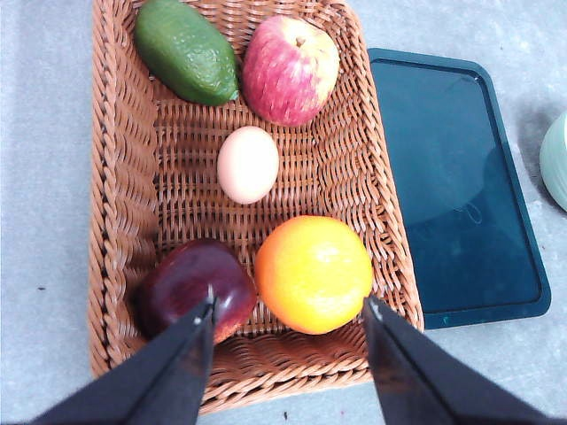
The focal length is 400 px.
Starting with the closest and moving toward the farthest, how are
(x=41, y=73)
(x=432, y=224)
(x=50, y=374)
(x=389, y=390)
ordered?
(x=389, y=390) → (x=50, y=374) → (x=41, y=73) → (x=432, y=224)

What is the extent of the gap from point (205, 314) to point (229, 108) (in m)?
0.25

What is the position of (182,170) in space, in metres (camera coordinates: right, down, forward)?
(-0.084, -0.031, 0.301)

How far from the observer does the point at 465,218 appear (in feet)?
1.26

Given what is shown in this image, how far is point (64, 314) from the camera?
0.26 meters

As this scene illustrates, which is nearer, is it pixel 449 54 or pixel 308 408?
pixel 308 408

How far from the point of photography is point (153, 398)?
78 mm

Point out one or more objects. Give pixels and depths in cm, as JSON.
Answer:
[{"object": "egg", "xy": [249, 163], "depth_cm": 27.6}, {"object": "green fruit", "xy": [187, 52], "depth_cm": 27.6}, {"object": "dark red fruit", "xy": [193, 285], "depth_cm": 21.9}, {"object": "red apple", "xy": [291, 70], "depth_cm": 27.7}, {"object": "basket", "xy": [116, 222], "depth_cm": 22.6}]

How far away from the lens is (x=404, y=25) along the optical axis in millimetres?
443

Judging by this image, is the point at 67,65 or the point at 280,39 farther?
the point at 67,65

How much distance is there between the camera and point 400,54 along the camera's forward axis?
0.42 meters

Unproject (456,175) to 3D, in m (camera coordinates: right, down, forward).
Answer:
(0.159, -0.036, 0.397)

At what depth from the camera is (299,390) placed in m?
0.23

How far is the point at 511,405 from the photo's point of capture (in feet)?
0.24

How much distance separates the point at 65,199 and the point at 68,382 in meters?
0.12

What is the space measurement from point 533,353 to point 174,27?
0.40m

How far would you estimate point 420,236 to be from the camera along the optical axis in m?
0.36

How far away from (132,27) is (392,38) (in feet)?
0.87
